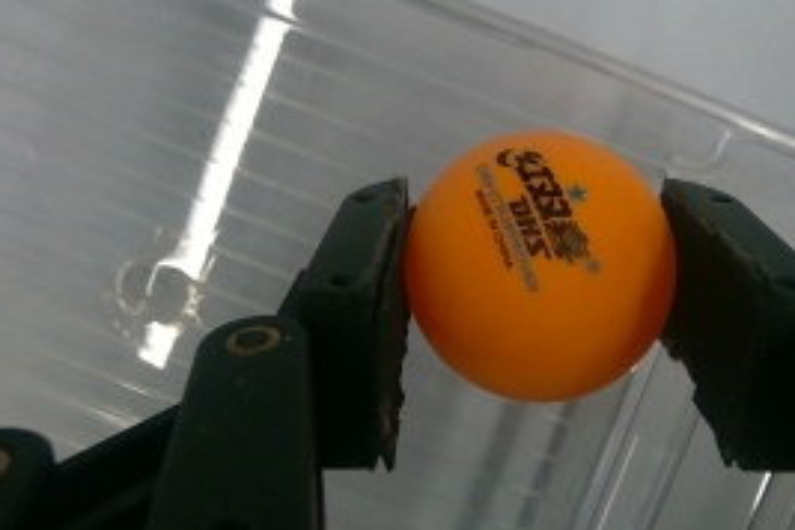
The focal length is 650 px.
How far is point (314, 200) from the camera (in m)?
0.169
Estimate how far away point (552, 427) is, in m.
0.173
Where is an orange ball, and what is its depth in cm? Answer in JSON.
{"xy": [537, 251], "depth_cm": 6.9}
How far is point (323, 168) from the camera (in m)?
0.168
